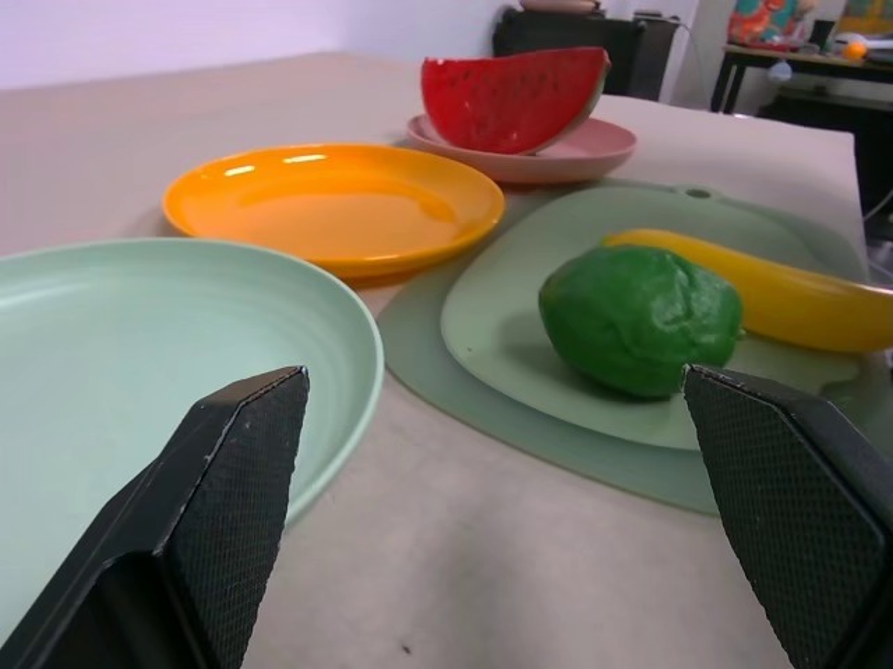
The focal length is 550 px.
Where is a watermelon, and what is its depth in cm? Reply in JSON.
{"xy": [512, 103], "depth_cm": 42.9}
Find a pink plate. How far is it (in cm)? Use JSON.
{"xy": [556, 167], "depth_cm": 38.4}
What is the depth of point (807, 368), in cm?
22.2
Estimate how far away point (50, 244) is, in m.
0.284
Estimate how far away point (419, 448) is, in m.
0.180
